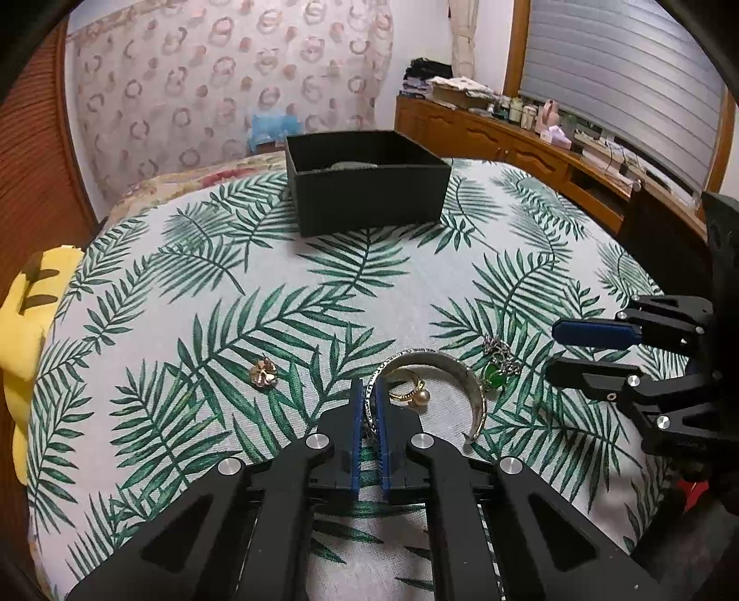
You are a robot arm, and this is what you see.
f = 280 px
The spot at (438, 101) is it farther from camera than the spot at (485, 344)? True or false?
=> True.
How far apart, point to point, are the spot at (417, 387) and the spot at (602, 369) in mm?
=> The distance is about 97 mm.
Of the two, the spot at (602, 369) and the spot at (463, 186), which one is farther back?
=> The spot at (463, 186) is more distant.
What distance separates the spot at (417, 387) from the camera in mm?
=> About 138 mm from the camera.
How far apart, point to point, are the spot at (485, 344) and the spot at (463, 186) in mm?
=> Best guess: 242 mm.
Tell me the distance from the camera to the spot at (521, 142). Report lengths in mm.
=> It's about 1101 mm away.
